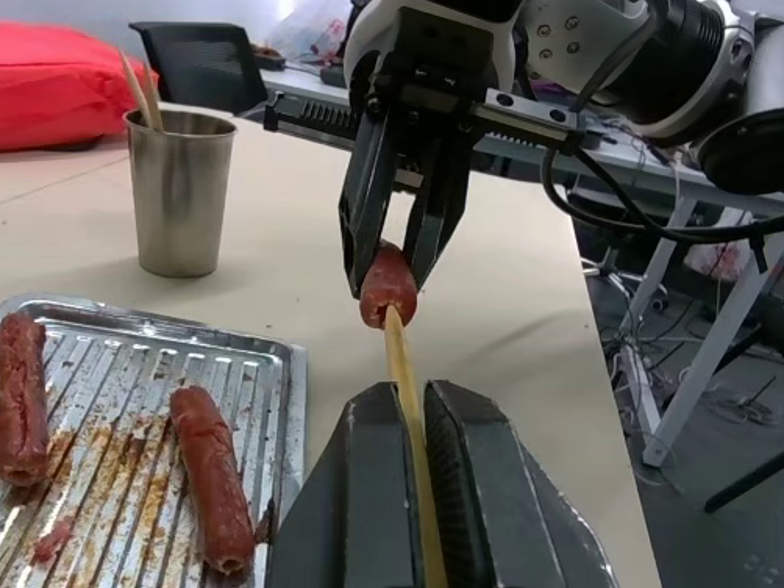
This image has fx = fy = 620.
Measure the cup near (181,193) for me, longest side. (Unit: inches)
Measured along its longest side, the cup near (181,193) is about 4.1 inches.

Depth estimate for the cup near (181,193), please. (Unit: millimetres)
The cup near (181,193) lies at roughly 359 millimetres from the camera.

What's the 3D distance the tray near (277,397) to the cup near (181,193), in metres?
The direct distance between the tray near (277,397) and the cup near (181,193) works out to 0.156 metres.

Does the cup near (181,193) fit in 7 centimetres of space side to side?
yes

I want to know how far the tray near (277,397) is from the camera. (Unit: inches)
The tray near (277,397) lies at roughly 11.0 inches from the camera.

